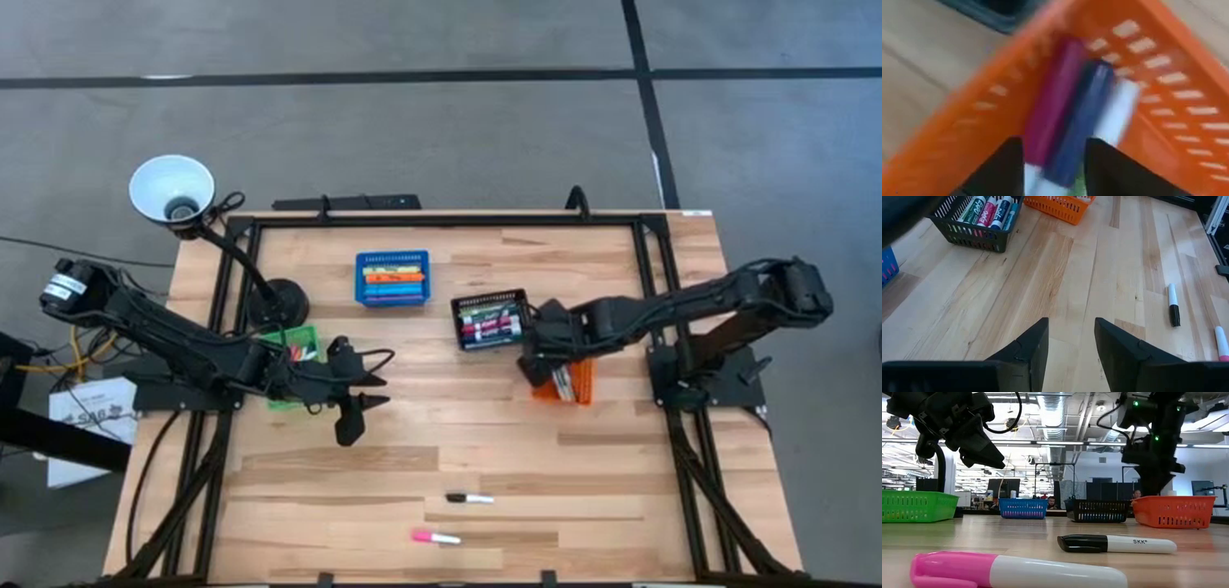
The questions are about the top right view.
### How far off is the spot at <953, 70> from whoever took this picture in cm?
From the viewpoint of this photo, the spot at <953, 70> is 16.0 centimeters away.

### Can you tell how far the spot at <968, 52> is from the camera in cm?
The spot at <968, 52> appears at a camera distance of 16.0 centimeters.

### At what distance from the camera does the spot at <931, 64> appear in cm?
The camera sees the spot at <931, 64> at a depth of 15.8 centimeters.

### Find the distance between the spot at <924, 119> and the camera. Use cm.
The distance between the lens and the spot at <924, 119> is 15.9 centimeters.

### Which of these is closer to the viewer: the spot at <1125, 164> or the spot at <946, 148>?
Weighing the spot at <1125, 164> against the spot at <946, 148> for camera distance, the nearer is the spot at <1125, 164>.

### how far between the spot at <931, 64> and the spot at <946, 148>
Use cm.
A string stretched from the spot at <931, 64> to the spot at <946, 148> would measure 3.5 centimeters.

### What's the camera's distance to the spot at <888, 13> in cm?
The estimated depth of the spot at <888, 13> from the camera is 15.5 centimeters.

